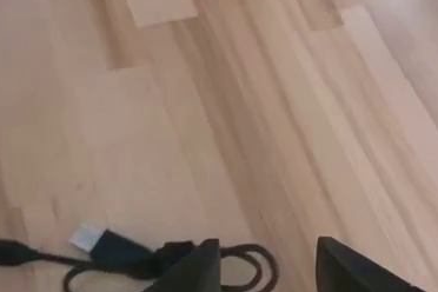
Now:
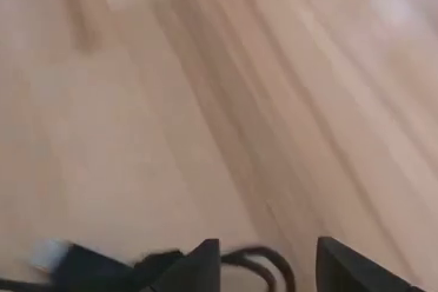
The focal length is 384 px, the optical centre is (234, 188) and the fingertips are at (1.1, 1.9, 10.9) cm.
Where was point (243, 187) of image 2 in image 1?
[240, 192]
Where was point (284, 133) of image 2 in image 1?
[273, 147]
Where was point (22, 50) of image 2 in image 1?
[62, 58]
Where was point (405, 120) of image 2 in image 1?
[368, 144]
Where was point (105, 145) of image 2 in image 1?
[130, 148]
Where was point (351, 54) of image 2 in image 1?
[330, 82]
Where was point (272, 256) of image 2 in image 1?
[261, 251]
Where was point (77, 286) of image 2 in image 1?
[111, 264]
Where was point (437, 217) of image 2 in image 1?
[385, 226]
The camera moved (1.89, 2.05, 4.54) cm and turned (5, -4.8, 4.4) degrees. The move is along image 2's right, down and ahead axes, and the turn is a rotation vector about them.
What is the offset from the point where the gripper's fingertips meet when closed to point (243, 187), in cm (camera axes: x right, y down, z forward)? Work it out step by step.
Same point in image 1: (240, 192)
Lens distortion: small
With the camera's turn undone = (240, 192) rotated by (-5, 4.8, -4.4) degrees = (274, 224)
Disparity in y = 224 − 187 = 37 px
Pixels from centre = 224 − 188 = 36 px
Depth = (focal length × move down − pixels from centre × move ahead) ÷ disparity = (384 × 2.05 − 36 × 4.54) ÷ 37 = (787.2 − 163.44) ÷ 37 = 623.76 ÷ 37 = 16.9 cm
Right of the camera = (x − centre x) × depth ÷ focal length = (243 − 234) × 16.9 ÷ 384 = 0.4 cm
Down from the camera = (y − centre y) × depth ÷ focal length = (187 − 188) × 16.9 ÷ 384 = 0.0 cm
Offset = (right, down, depth) − fingertips = (0.4, 0.0, 16.9) − (1.1, 1.9, 10.9) = (-0.7, -1.9, 6.0) cm
Would closing now pinch that exact spot? no
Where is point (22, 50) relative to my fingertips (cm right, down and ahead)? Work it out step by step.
Same point in image 1: (62, 58)
Lens distortion: small
With the camera's turn undone = (62, 58) rotated by (-5, 4.8, -4.4) degrees = (95, 109)
Disparity in x = 95 − 22 = 73 px
Pixels from centre = 95 − 234 = -139 px
Depth = (focal length × move right − pixels from centre × move ahead) ÷ disparity = (384 × 1.89 − (-139) × 4.54) ÷ 73 = (725.76 − (-631.06)) ÷ 73 = 1356.82 ÷ 73 = 18.6 cm
Right of the camera ≈ -10.4 cm
Down from the camera ≈ -6.8 cm
Offset = (right, down, depth) − fingertips = (-10.4, -6.8, 18.6) − (1.1, 1.9, 10.9) = (-11.5, -8.7, 7.7) cm
Would closing now pinch that exact spot? no
